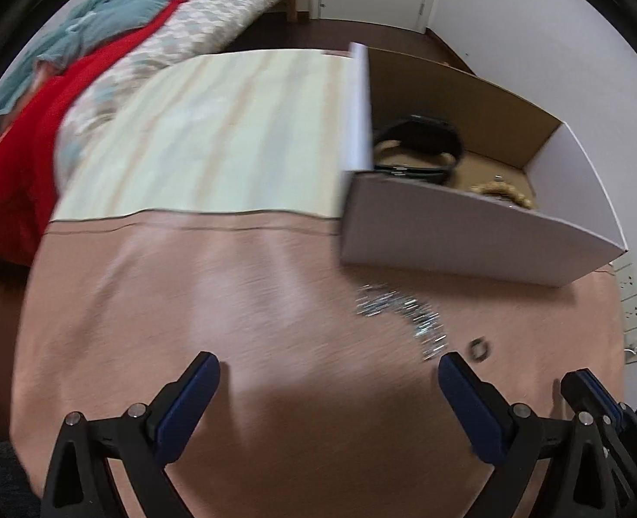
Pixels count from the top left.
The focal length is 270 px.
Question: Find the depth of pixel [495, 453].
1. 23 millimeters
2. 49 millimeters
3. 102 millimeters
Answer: 2

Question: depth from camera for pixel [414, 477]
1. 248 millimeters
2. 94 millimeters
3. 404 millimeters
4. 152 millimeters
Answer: 2

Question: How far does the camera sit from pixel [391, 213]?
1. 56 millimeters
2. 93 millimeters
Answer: 2

